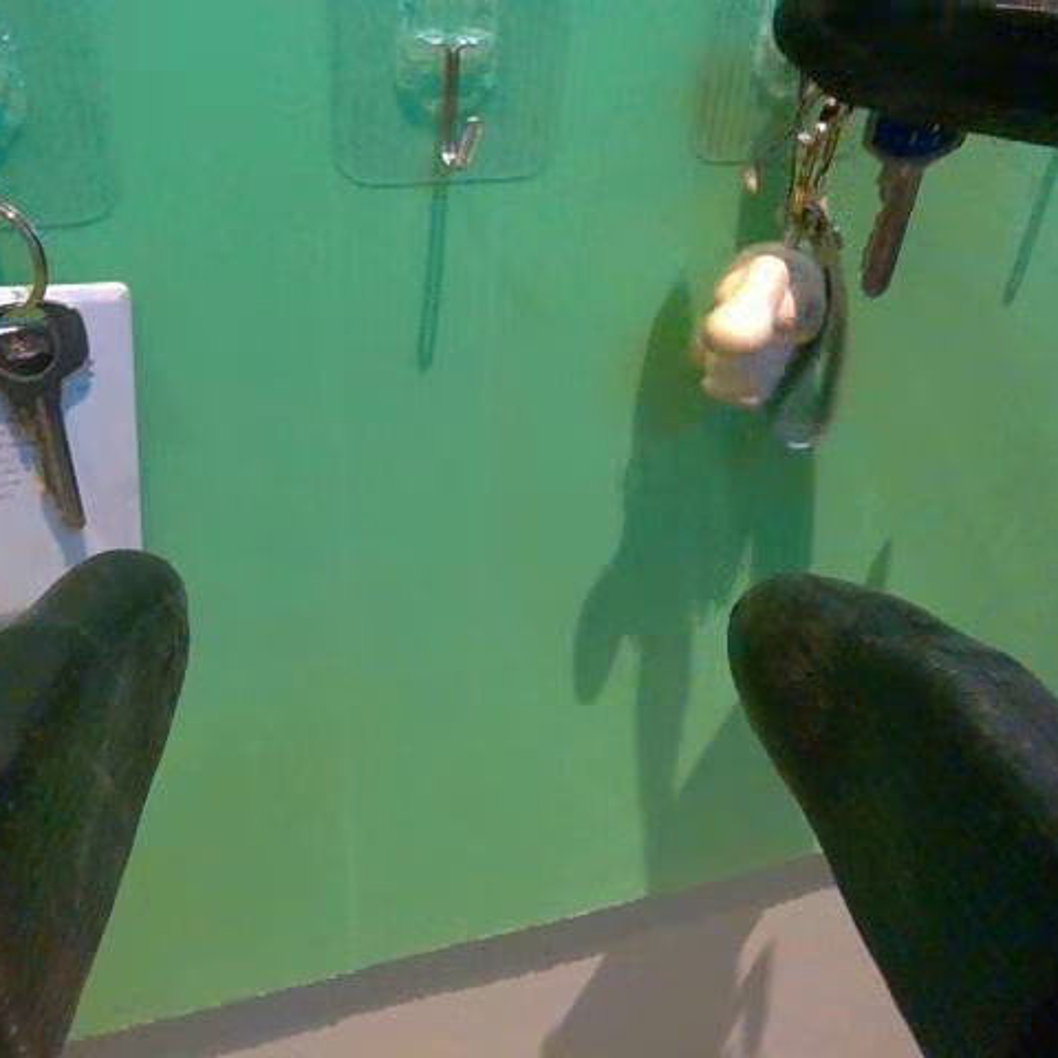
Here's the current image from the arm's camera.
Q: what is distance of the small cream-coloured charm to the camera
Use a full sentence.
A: Judging by eye, the small cream-coloured charm is 8.5 in from the camera.
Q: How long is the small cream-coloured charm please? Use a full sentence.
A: End to end, the small cream-coloured charm spans about 1.6 in.
